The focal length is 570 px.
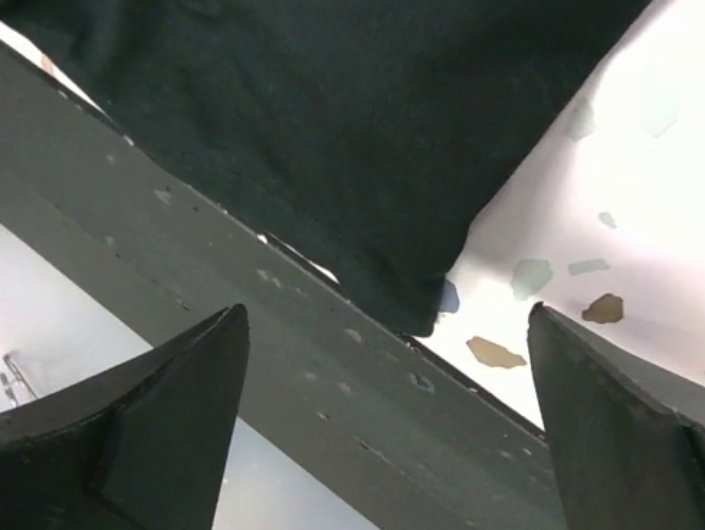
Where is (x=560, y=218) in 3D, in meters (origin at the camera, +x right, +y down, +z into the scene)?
(0.053, -0.012, 0.140)

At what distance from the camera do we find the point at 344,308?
0.200 m

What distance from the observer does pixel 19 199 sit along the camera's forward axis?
0.287 m

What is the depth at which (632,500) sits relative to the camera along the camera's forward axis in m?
0.083

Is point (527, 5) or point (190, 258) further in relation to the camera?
point (190, 258)

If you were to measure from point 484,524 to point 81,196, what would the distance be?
21.9cm

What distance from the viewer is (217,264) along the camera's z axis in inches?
8.90

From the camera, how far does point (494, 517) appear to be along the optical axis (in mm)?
214

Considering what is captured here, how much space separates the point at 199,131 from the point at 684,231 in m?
0.144

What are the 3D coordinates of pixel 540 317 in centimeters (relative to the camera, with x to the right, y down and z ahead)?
(4.6, 1.3, 13.5)

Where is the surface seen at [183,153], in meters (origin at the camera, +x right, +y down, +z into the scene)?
(-0.057, -0.038, 0.193)

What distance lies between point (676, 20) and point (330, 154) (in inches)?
3.69

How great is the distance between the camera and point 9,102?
0.821 feet

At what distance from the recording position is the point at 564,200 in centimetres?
13.7

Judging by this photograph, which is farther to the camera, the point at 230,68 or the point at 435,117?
the point at 230,68

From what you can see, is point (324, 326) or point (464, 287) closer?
point (464, 287)

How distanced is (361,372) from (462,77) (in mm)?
119

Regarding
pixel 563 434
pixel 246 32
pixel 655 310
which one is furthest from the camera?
pixel 246 32

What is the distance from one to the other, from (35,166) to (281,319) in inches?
5.50

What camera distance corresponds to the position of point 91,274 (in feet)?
0.938

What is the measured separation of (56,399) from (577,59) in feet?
0.385

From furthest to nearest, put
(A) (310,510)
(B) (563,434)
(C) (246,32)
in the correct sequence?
(A) (310,510), (C) (246,32), (B) (563,434)

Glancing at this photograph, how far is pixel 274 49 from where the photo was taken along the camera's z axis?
0.158 meters
